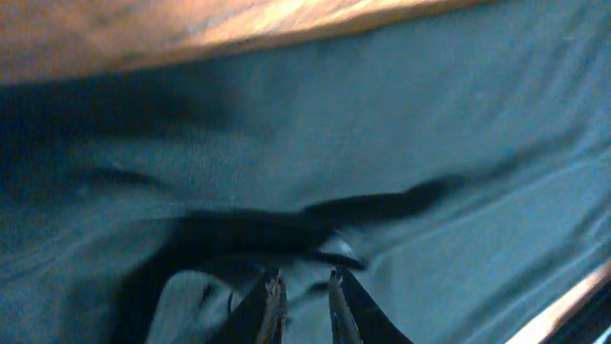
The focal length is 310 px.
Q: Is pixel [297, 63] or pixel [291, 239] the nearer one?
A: Pixel [297, 63].
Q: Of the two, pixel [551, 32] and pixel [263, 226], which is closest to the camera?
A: Pixel [263, 226].
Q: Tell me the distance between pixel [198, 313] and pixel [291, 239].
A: 6.2 cm.
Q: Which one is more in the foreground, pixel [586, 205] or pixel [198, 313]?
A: Pixel [198, 313].
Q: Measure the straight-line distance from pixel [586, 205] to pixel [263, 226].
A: 31.5 cm.
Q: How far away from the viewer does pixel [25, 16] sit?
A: 11.0 cm.
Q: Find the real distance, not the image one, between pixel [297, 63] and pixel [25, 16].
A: 10.4 cm.
